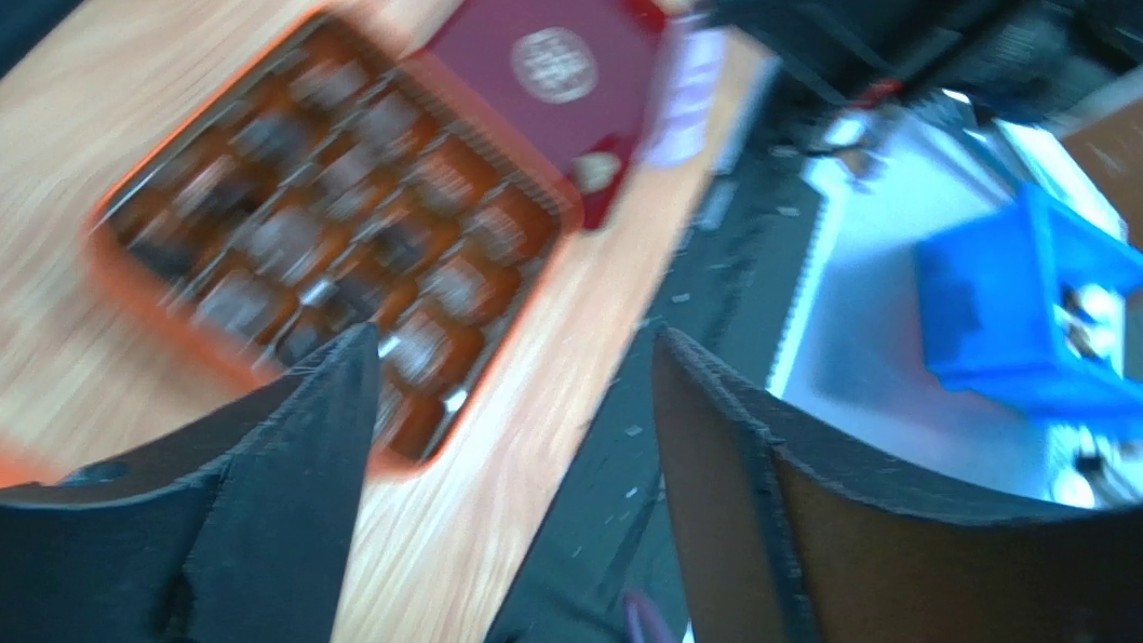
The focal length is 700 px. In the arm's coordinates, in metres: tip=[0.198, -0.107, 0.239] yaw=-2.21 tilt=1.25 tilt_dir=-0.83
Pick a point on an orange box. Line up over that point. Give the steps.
Orange box: pixel (353, 198)
Where the gripper would land: (291, 431)
Gap right in the picture ≈ 0.014 m
Gap up in the picture ≈ 0.117 m
Picture right, in the arm's axes = (cos(yaw), sin(yaw)) = (cos(-2.21), sin(-2.21)) = (-0.597, -0.803)
Picture up, in the arm's axes = (-sin(yaw), cos(yaw)) = (0.803, -0.597)
Move = gap right × picture right + gap up × picture up = 0.014 × (-0.597, -0.803) + 0.117 × (0.803, -0.597) = (0.086, -0.081) m
New position = tip + move = (0.198, -0.107) + (0.086, -0.081) = (0.284, -0.188) m
Distance to move = √(0.086² + (-0.081)²) = 0.118 m
Lined up to begin with (within 0.02 m)? 0.118 ≥ 0.02, so no
